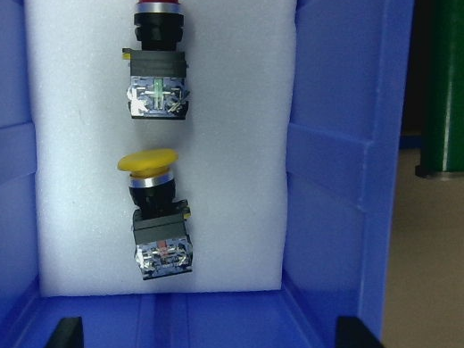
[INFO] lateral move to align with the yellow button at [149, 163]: 3.2 cm to the left
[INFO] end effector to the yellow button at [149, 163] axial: 9.4 cm
